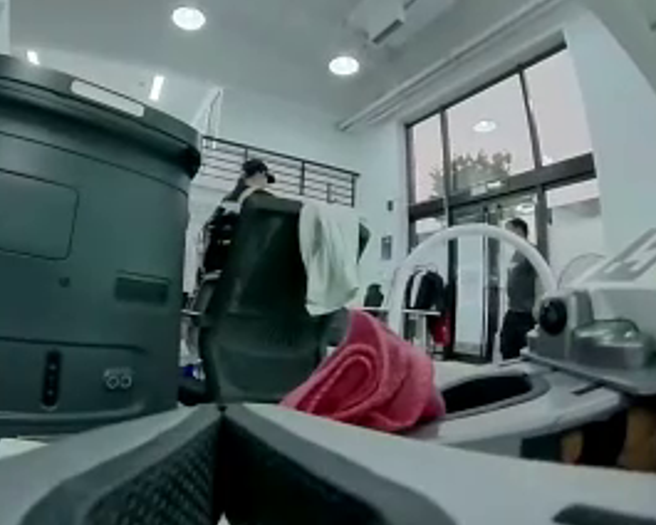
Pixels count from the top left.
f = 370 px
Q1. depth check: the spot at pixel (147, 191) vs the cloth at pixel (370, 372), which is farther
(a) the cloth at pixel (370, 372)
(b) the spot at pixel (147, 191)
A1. (b)

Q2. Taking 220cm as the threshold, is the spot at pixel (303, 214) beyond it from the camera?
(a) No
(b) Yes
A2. (a)

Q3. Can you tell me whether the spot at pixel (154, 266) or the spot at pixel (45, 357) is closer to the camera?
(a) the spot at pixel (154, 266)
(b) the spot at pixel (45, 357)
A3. (b)

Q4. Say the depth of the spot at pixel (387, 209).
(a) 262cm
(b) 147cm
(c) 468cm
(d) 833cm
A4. (d)

